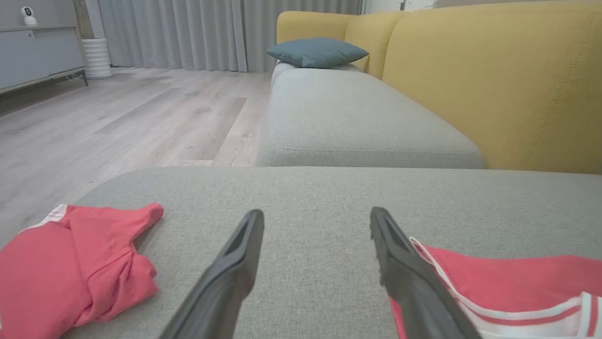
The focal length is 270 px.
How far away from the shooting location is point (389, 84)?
4.691ft

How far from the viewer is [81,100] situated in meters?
2.154

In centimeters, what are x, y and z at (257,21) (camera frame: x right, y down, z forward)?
(-51.9, -178.5, 343.3)

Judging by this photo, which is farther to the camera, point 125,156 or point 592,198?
point 125,156

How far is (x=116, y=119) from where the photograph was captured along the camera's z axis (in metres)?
1.781

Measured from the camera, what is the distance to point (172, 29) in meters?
3.422

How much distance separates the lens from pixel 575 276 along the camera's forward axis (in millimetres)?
193

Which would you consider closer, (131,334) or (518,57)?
(131,334)

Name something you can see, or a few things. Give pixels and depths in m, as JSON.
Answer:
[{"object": "garment", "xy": [542, 292], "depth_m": 0.184}, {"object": "blue pillow", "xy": [315, 52], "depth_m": 1.624}, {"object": "wooden floor", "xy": [100, 121], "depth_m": 1.728}]

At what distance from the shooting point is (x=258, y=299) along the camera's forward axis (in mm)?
214

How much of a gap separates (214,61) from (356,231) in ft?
12.353

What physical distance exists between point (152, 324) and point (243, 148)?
4.168ft

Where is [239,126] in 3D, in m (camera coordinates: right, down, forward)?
(-0.384, -0.268, 1.748)

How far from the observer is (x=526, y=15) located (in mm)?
628

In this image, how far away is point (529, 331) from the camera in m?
0.142

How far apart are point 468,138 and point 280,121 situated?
1.685 feet

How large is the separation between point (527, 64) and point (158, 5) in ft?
12.613

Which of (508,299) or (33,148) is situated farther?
(33,148)
